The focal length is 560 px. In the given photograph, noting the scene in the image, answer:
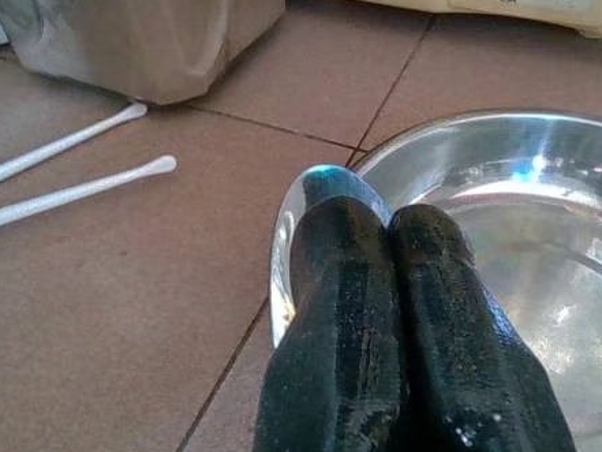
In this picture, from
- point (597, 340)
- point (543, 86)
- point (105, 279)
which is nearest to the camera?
point (597, 340)

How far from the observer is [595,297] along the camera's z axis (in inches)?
7.63

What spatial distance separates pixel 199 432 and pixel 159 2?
0.17 metres

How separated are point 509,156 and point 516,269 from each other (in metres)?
0.05

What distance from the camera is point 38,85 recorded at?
302mm

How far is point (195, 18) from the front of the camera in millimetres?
245

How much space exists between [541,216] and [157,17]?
181 millimetres

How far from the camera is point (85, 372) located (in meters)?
0.20

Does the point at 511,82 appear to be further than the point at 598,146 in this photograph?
Yes

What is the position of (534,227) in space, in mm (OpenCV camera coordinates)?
(94, 1, 214)

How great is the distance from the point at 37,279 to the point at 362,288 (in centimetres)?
18.9

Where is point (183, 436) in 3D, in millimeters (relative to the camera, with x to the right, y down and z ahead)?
(-36, 66, 177)

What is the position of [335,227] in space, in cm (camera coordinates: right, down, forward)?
(0.5, 0.0, 8.7)

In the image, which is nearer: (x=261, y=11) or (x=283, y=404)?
(x=283, y=404)

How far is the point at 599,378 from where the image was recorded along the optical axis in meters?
0.17

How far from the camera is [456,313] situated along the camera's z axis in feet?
0.21

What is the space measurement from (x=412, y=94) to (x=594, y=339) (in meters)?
0.15

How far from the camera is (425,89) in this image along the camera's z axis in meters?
0.28

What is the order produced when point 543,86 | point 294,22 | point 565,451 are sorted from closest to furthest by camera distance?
point 565,451
point 543,86
point 294,22

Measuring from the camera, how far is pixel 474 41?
0.30 m

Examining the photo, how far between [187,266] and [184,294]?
0.042ft

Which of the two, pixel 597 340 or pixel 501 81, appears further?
pixel 501 81

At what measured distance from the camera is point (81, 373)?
195 mm
